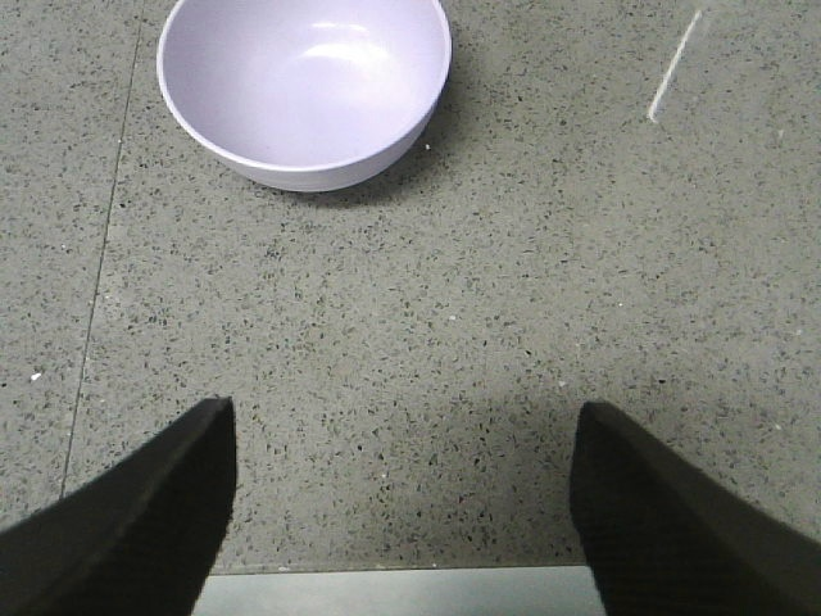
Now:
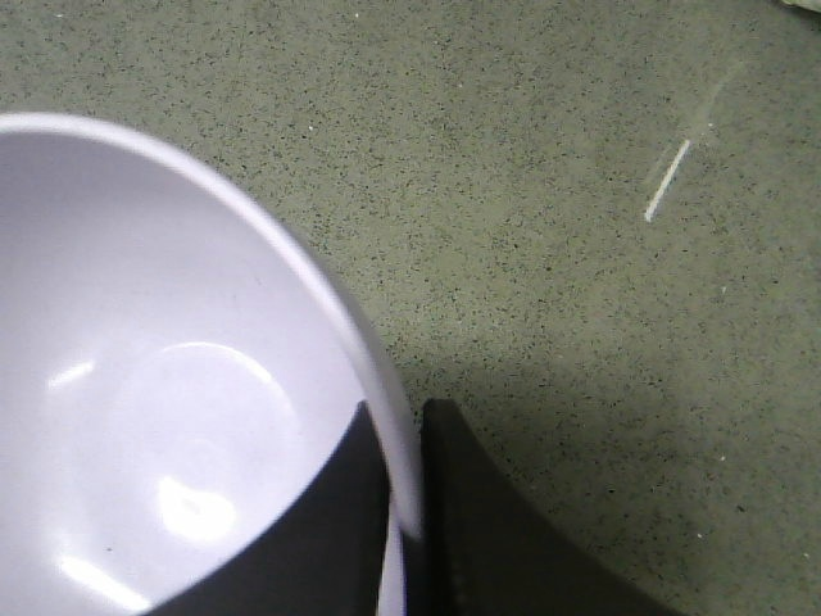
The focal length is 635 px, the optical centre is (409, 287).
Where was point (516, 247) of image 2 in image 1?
[520, 100]
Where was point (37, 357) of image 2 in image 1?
out of view
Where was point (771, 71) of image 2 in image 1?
out of view
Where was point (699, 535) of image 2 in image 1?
[778, 426]
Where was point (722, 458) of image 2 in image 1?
[798, 331]
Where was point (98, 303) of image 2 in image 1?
out of view
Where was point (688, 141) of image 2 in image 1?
out of view
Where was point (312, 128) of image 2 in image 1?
out of view
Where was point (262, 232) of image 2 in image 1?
moved
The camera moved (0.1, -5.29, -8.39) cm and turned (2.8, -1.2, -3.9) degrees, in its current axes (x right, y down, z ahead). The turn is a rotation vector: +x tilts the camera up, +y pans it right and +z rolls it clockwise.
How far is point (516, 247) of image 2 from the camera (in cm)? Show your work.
Match in image 1: (520, 100)
Lens distortion: small
Corrected for the turn = (520, 100) rotated by (-2.8, 1.2, 3.9) degrees = (544, 141)
Shift in y = 141 - 247 = -106 px
Pixels from centre = 141 - 287 = -146 px
Depth = (focal length * move down - pixels from centre * move ahead) / shift = (635 * (-5.29) - (-146) * (-8.39)) / (-106) = (-3359.15 - 1224.94) / (-106) = -4584.09 / (-106) = 43.2 cm
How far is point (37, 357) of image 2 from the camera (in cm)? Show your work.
Match in image 1: out of view, so can't triangulate
Estimated depth ~ 14.6 cm
